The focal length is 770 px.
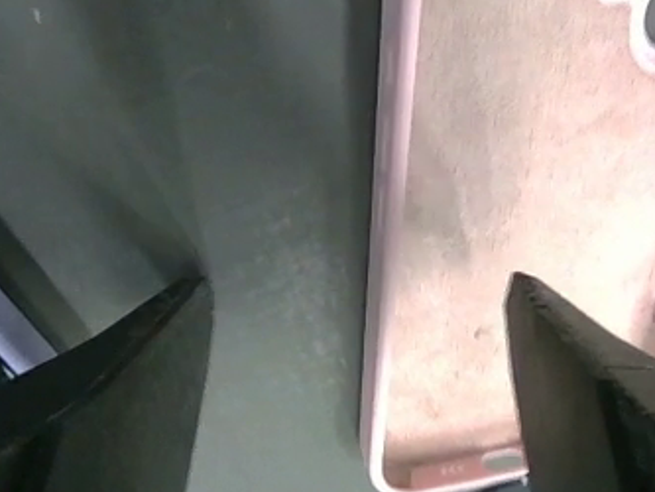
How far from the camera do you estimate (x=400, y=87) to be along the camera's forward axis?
5.20 inches

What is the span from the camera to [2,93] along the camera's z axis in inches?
4.68

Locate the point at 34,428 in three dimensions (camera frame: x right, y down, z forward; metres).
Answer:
(-0.030, 0.018, 0.080)

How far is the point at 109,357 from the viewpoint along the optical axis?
0.340 feet

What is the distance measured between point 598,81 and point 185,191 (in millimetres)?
80

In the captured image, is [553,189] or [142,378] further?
[553,189]

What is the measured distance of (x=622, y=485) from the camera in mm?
85

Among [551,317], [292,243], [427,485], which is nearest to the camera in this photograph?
[551,317]

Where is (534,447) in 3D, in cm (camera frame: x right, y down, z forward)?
(3.4, 3.3, 12.8)

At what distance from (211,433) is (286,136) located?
0.076m

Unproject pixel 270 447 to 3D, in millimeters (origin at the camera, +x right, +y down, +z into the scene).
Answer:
(-13, 47, 185)

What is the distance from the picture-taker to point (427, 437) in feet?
0.638

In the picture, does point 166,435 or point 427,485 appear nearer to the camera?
point 166,435

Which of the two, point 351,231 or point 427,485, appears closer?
point 351,231

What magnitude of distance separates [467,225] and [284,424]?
65 millimetres

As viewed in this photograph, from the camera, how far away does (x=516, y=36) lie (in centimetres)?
13.1

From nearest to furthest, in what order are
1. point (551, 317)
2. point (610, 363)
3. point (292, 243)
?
1. point (610, 363)
2. point (551, 317)
3. point (292, 243)

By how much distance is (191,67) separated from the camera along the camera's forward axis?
0.124m

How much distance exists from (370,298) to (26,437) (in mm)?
95

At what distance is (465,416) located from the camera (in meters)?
0.193

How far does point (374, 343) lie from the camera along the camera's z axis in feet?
0.553

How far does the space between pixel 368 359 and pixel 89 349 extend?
0.078 meters
